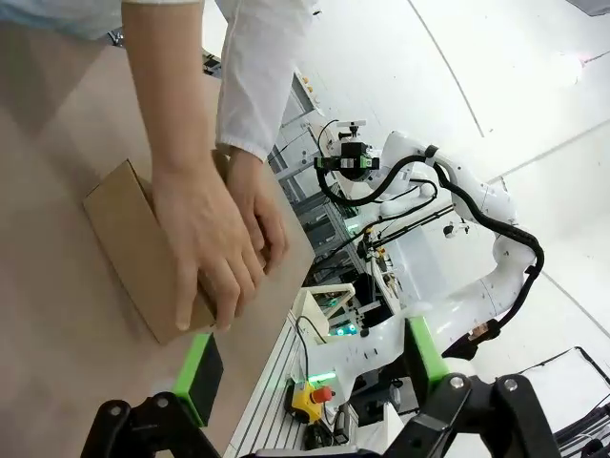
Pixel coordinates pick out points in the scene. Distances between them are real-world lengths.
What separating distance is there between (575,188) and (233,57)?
476.1 centimetres

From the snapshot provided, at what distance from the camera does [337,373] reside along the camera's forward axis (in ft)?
2.796

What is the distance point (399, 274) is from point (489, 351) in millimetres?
1512

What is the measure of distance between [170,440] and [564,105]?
483.9 cm

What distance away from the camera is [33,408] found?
178 millimetres

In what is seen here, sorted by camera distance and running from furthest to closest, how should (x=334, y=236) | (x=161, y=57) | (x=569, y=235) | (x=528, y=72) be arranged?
(x=569, y=235)
(x=528, y=72)
(x=334, y=236)
(x=161, y=57)

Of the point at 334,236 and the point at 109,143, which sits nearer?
the point at 109,143

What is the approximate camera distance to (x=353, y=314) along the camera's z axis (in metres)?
2.655

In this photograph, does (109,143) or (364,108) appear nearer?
(109,143)

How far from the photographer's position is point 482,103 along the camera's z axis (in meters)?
3.541

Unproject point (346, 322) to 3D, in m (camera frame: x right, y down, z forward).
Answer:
(0.322, 0.710, 2.707)

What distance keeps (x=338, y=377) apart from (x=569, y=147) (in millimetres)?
4373

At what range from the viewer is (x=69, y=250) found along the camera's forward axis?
28.0 cm

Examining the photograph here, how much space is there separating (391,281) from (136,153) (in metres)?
2.396

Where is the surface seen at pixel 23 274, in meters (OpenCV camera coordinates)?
(-0.239, 0.034, 0.221)

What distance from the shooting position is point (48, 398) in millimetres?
195

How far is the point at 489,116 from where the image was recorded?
356.4cm

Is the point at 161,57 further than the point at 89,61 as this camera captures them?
No

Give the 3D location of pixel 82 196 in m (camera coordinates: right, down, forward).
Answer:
(-0.243, -0.042, 0.320)

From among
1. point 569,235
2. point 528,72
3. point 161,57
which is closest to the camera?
point 161,57

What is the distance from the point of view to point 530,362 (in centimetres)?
258.0

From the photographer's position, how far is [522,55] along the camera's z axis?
3.202 m

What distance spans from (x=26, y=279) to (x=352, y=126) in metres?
0.762
